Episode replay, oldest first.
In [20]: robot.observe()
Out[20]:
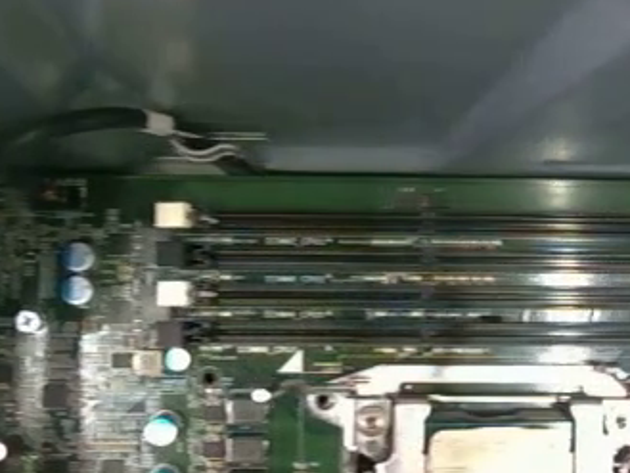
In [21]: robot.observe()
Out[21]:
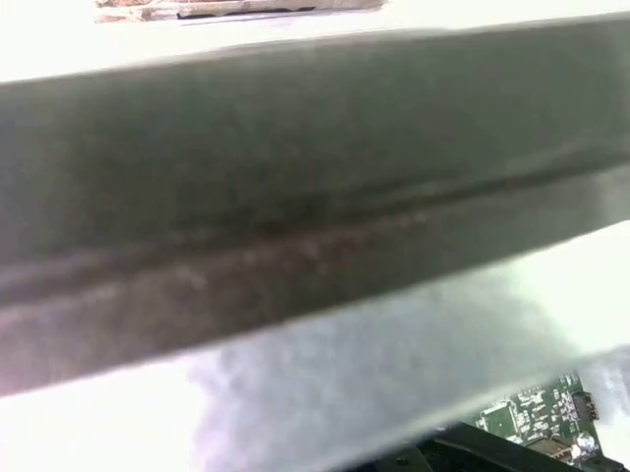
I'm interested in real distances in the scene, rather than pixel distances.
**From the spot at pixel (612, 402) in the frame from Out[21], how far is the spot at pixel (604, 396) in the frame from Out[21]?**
They're about 0.6 cm apart.

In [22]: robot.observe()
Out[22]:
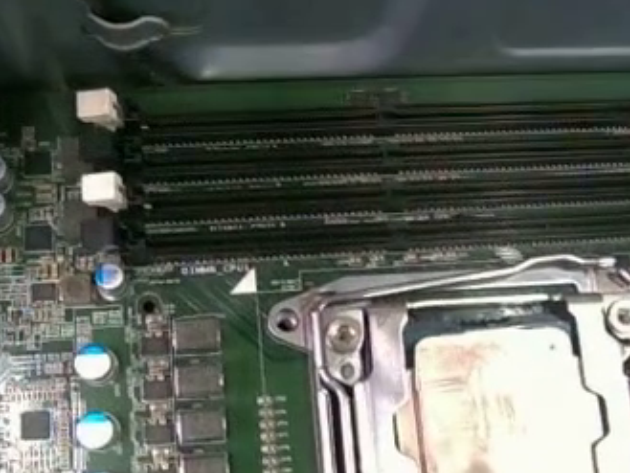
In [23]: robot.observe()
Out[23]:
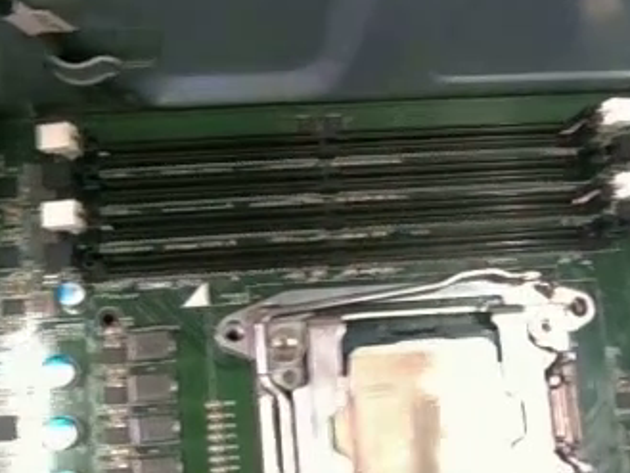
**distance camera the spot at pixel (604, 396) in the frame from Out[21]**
Roughly 21.0 cm.

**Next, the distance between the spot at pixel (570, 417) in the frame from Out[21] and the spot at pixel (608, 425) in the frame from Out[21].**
~4.1 cm

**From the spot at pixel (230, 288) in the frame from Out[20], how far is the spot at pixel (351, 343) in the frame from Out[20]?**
That's roughly 3.7 cm.

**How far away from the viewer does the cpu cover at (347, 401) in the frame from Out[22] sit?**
Somewhere near 17.3 cm.

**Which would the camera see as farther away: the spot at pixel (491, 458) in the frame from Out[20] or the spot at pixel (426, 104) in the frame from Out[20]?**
The spot at pixel (491, 458) in the frame from Out[20] is the farther one.

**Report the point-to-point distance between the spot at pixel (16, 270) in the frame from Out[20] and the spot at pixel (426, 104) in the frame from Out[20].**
About 12.2 cm apart.

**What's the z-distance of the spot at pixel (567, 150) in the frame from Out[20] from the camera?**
19.2 cm from the camera.

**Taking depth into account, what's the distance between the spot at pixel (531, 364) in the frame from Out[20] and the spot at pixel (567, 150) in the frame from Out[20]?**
6.1 cm or so.

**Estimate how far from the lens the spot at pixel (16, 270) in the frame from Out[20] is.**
20.7 cm, roughly.

